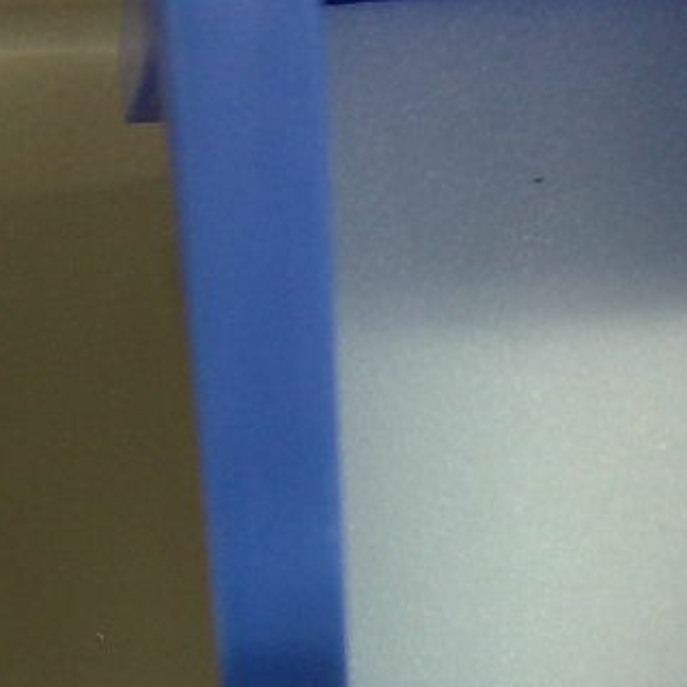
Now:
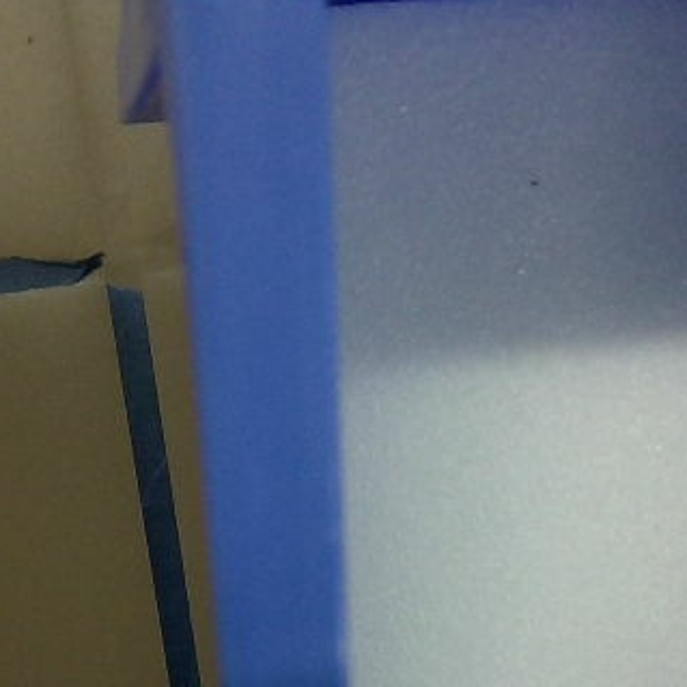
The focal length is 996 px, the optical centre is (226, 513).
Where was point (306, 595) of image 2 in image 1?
moved
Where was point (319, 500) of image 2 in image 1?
moved
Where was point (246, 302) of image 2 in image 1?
moved
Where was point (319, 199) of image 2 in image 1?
moved
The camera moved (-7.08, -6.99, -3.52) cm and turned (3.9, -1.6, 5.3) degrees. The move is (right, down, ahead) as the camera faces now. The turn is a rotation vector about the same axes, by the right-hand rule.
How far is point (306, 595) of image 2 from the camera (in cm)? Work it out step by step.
Same point in image 1: it moved, so can't triangulate
Depth ≈ 9.7 cm
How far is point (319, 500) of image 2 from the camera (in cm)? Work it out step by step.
Same point in image 1: it moved, so can't triangulate
Depth ≈ 9.4 cm
